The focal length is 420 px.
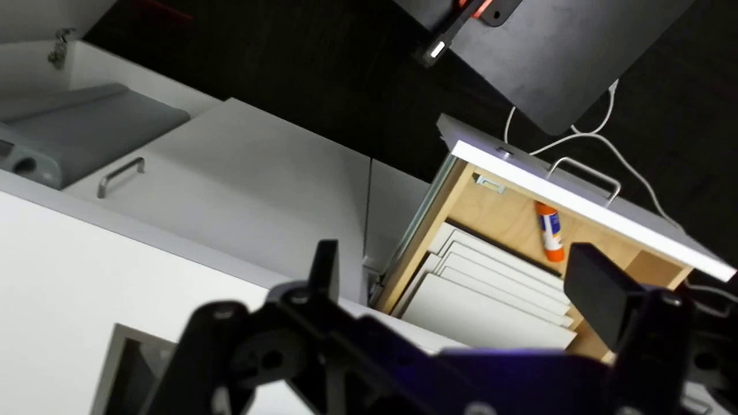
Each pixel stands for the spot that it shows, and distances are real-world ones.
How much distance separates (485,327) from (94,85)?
3.900ft

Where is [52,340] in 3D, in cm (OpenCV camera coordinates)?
(-41.8, 17.2, 55.2)

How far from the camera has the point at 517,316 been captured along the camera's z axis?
27.64 inches

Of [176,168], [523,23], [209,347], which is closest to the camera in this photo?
[209,347]

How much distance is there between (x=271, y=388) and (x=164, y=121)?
2.588ft

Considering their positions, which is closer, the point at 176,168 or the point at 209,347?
the point at 209,347

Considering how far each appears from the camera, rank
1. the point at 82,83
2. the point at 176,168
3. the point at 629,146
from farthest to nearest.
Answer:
the point at 629,146
the point at 82,83
the point at 176,168

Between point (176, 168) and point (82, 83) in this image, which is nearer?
point (176, 168)

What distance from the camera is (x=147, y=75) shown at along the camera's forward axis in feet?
3.797

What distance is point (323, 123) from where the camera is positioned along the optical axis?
1.310 meters

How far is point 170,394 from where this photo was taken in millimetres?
82

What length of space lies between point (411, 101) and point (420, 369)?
1.260m

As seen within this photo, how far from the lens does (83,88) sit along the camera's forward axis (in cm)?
115.6

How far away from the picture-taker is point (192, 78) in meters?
1.260

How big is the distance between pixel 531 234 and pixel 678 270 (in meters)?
0.200

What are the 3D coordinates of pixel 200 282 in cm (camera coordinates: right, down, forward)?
(-20.8, 8.9, 51.2)

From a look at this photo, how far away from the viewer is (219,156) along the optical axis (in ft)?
2.813

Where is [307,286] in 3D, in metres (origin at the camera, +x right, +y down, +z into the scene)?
(-0.019, 0.022, 0.121)

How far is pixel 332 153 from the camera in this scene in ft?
3.903

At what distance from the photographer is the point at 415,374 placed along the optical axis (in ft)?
0.264

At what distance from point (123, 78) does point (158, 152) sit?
559 mm

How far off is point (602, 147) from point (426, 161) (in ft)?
1.866

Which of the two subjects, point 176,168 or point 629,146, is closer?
point 176,168
